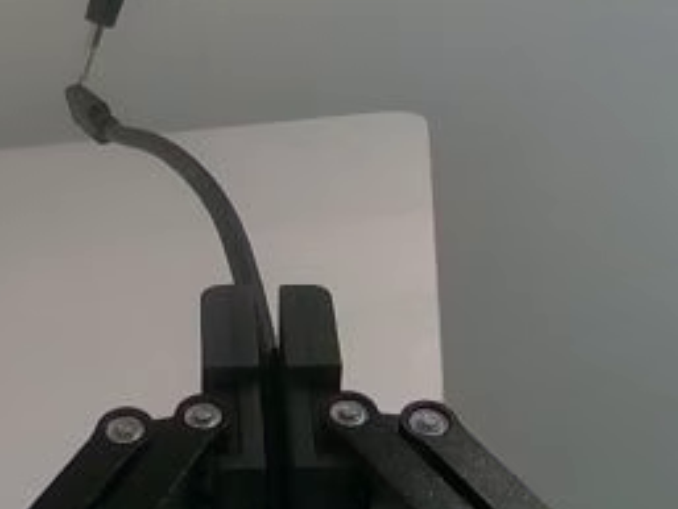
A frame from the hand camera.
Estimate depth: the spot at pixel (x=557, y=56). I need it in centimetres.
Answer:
91.9 centimetres
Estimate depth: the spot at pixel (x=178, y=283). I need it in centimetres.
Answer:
62.3 centimetres
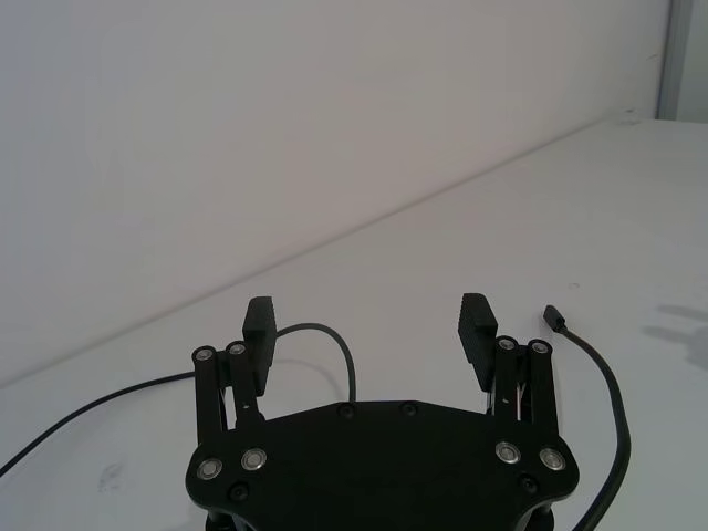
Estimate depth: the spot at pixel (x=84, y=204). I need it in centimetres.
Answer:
40.7 centimetres
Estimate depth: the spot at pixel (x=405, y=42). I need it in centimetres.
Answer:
54.6 centimetres
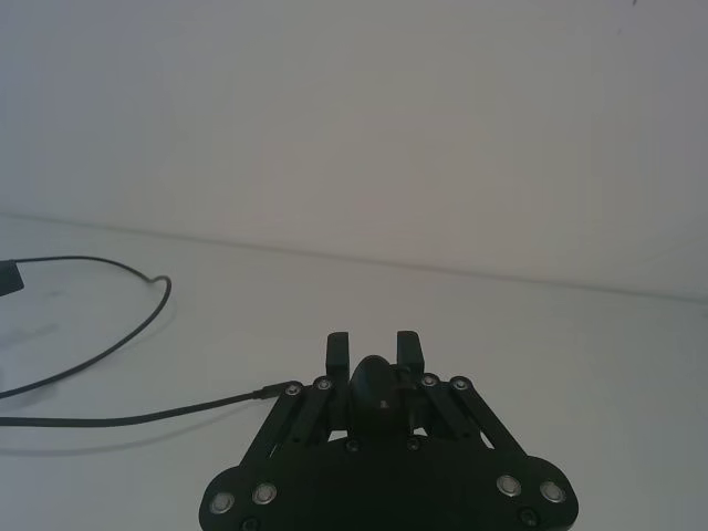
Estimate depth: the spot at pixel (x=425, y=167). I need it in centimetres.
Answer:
56.3 centimetres
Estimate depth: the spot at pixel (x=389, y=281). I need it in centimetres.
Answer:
59.6 centimetres
